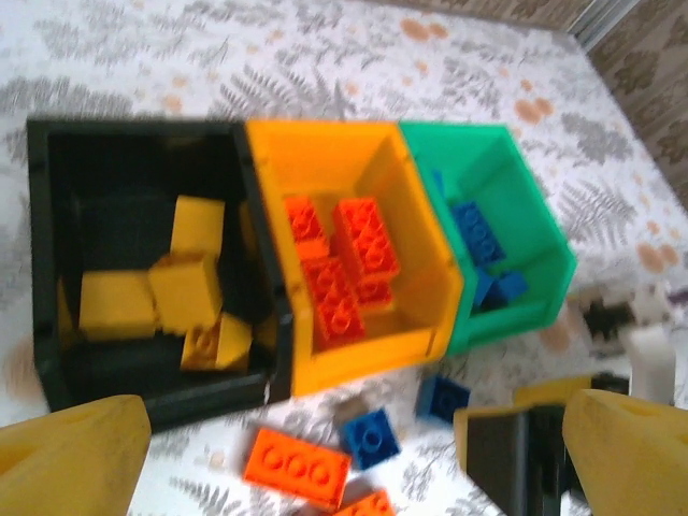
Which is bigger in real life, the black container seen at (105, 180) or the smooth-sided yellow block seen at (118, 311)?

the black container

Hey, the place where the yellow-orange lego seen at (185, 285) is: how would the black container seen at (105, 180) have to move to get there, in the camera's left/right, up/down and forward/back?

right by 2.6 inches, down by 2.7 inches and back by 1.2 inches

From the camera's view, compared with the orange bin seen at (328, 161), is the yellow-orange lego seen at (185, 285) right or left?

left

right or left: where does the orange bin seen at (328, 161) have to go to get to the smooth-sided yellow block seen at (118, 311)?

left

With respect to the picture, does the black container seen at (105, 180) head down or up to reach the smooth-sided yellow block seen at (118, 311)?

down

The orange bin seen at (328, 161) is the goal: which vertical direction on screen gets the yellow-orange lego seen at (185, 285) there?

up

